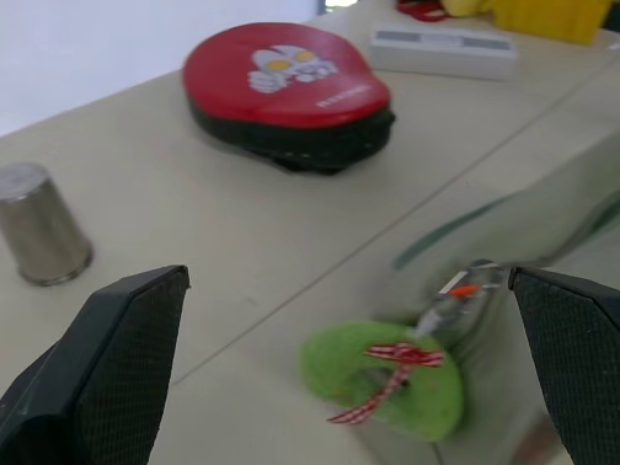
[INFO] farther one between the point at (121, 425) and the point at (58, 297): The point at (58, 297).
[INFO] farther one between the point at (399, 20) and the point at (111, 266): The point at (399, 20).
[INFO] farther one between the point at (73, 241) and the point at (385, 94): The point at (385, 94).
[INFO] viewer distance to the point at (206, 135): 53.7 cm.
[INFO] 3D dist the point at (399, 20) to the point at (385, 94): 37.6 cm.
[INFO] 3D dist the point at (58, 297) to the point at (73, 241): 4.5 cm.
